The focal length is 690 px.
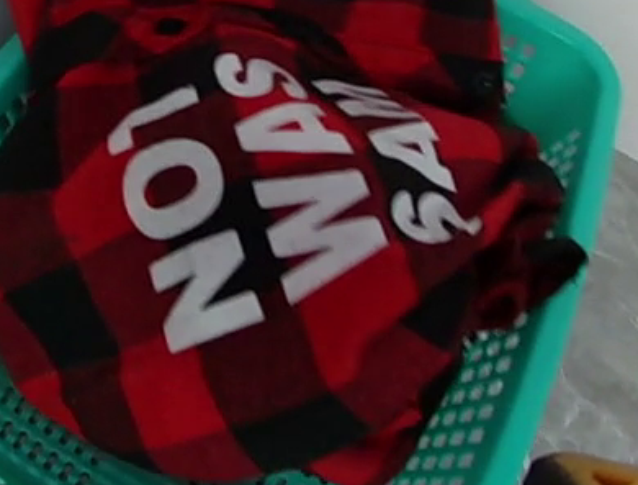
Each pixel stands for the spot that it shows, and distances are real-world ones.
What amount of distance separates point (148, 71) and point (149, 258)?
0.078 m

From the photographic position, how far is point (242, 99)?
245mm

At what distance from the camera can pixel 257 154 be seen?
0.766 feet

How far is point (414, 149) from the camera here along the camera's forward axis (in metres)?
0.252

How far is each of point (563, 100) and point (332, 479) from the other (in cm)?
22.2

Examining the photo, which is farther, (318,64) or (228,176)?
(318,64)

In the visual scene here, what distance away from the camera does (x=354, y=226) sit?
22.5 centimetres

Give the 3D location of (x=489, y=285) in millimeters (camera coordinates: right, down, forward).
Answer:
(67, 18, 264)

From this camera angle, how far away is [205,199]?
23.0cm

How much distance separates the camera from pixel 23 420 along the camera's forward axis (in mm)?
302

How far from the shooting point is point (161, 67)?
0.855 feet

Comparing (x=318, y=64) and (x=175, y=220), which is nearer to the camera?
(x=175, y=220)

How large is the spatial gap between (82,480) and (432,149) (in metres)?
0.216

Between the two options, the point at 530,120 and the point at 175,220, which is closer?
the point at 175,220

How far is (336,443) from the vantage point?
0.754ft

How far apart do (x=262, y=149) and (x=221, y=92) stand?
0.030 meters

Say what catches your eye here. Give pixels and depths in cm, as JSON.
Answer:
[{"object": "red-and-black plaid garment", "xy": [259, 223], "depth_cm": 22.9}]

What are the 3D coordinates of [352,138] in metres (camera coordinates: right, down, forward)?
(0.012, -0.036, 0.241)
